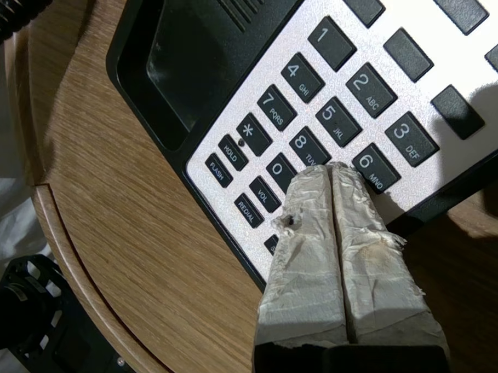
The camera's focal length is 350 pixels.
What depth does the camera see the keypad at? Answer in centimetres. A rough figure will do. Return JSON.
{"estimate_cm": 11}

